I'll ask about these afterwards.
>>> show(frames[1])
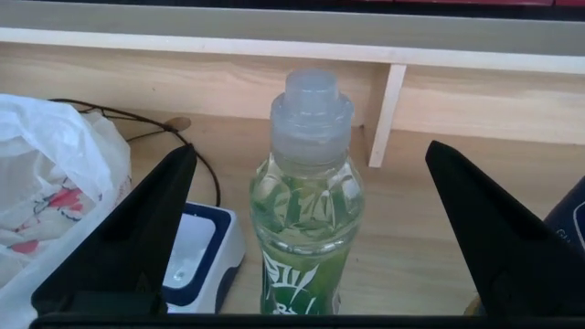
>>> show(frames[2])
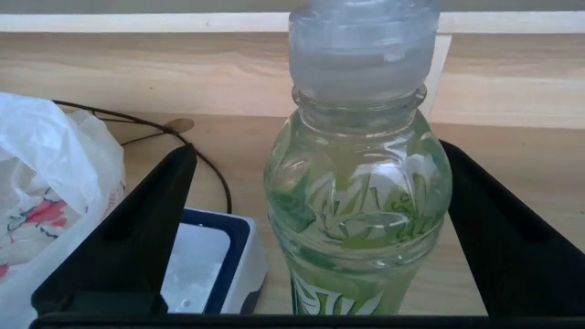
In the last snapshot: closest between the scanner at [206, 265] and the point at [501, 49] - the scanner at [206, 265]
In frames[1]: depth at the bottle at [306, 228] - 6.0 inches
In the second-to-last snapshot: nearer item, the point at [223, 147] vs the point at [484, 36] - the point at [484, 36]
